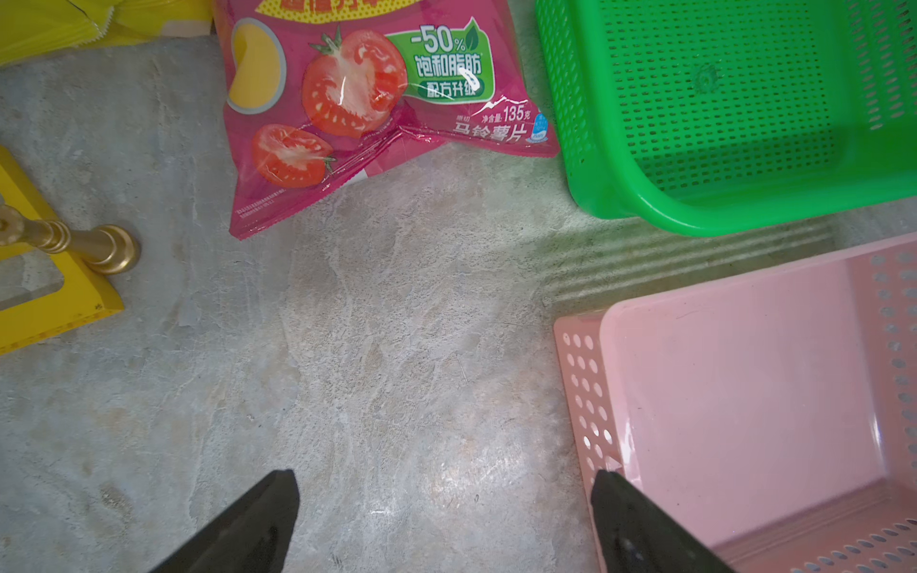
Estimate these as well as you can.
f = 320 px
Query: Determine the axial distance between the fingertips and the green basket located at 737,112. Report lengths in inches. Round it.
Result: 11
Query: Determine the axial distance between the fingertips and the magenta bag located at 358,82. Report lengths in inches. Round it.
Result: 5
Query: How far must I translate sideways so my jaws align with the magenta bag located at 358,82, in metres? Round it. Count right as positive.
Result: -0.04
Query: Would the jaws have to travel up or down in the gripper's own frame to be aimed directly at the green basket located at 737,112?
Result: up
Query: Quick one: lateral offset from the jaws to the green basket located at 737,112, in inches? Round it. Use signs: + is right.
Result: 11
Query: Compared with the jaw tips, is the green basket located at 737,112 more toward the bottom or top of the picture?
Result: top
